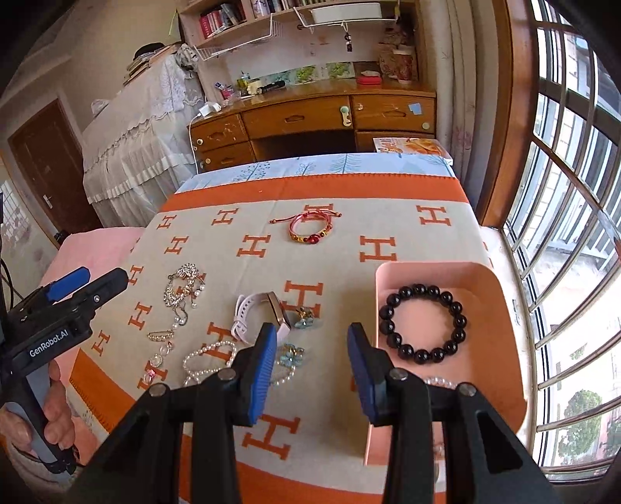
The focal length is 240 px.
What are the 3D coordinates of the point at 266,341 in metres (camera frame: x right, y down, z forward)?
(-0.019, 0.032, 0.096)

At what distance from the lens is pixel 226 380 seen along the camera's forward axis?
0.07 metres

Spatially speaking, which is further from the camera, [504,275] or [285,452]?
[504,275]

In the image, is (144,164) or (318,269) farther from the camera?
(144,164)

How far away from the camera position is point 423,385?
0.214 feet

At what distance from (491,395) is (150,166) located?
64.35 inches

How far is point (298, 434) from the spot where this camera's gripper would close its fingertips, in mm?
122

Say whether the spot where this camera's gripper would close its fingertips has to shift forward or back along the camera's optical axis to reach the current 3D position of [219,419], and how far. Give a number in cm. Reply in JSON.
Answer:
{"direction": "back", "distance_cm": 7.6}

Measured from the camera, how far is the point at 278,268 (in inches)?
11.86

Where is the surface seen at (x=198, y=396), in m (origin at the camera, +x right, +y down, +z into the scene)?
(-0.036, 0.041, 0.061)

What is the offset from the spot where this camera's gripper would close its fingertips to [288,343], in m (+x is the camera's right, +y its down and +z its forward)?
(-0.025, 0.042, 0.104)

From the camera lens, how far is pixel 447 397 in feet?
0.20

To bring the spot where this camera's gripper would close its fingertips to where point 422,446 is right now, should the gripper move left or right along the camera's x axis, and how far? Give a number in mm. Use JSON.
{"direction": "right", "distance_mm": 27}

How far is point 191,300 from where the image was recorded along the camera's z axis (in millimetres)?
297

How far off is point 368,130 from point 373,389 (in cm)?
100.2

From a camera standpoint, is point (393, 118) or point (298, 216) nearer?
point (298, 216)

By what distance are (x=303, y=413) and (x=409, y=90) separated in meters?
1.00

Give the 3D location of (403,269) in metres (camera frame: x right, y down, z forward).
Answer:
(0.089, 0.002, 0.219)

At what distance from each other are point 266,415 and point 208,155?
1270 mm

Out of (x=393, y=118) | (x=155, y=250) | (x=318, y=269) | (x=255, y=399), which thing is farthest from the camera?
(x=393, y=118)

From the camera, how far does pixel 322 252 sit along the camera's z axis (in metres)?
0.30

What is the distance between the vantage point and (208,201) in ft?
1.51

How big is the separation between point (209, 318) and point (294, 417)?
16.0 cm

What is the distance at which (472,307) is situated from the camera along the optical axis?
210mm

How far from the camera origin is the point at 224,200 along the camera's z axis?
0.45 m

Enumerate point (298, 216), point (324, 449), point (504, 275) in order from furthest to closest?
point (504, 275) → point (298, 216) → point (324, 449)

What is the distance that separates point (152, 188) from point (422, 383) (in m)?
1.67
